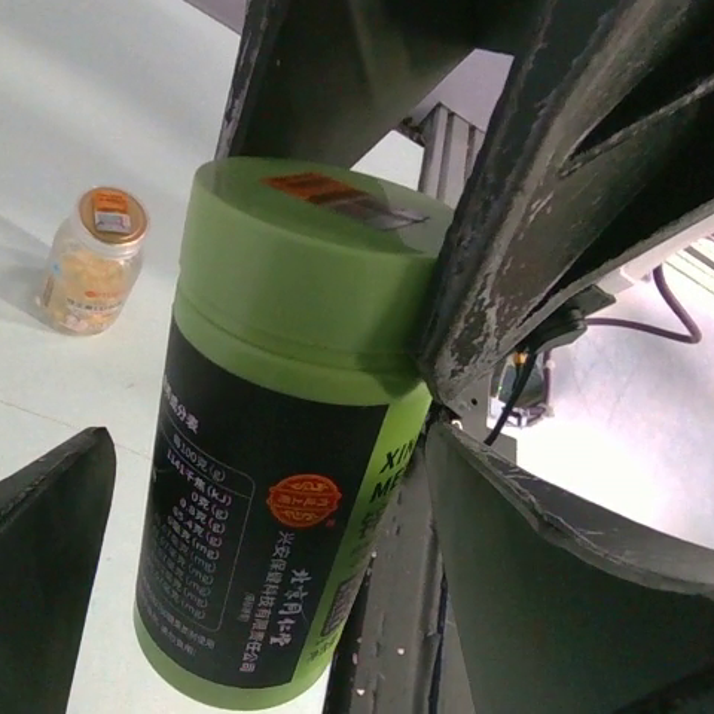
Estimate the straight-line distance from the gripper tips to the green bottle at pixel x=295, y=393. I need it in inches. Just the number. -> 2.2
